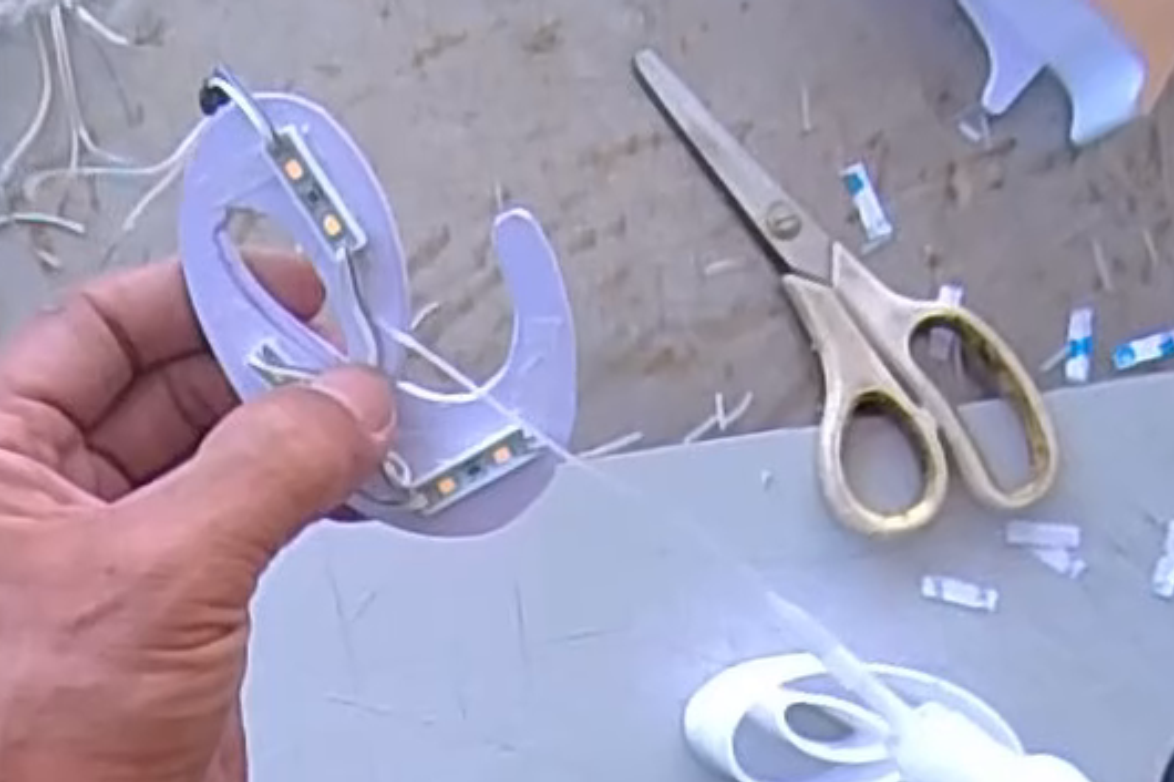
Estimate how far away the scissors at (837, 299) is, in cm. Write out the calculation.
Edge pixels: (651, 50), (868, 534)
Physical size parallel to the image plane ≈ 17.5 cm
Size in the image = √((868 - 651)² + (534 - 50)²) = 530 px
Focal length ≈ 1490 px
Distance from the camera = focal length · physical size / size in the image = 1490 · 17.5 / 530 = 49.2 cm
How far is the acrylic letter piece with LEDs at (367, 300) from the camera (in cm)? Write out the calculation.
Edge pixels: (218, 69), (510, 519)
Physical size parallel to the image plane ≈ 10.3 cm
Size in the image = √((510 - 218)² + (519 - 69)²) = 536 px
Distance from the camera = focal length · physical size / size in the image = 1490 · 10.3 / 536 = 28.6 cm
